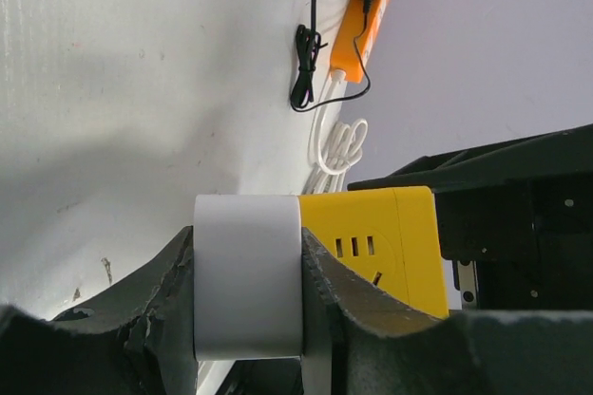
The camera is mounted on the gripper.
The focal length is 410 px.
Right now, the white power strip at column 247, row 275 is 3.3 cm from the gripper tips.
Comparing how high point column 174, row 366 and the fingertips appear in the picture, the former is lower.
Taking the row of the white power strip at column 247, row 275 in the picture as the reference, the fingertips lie above it.
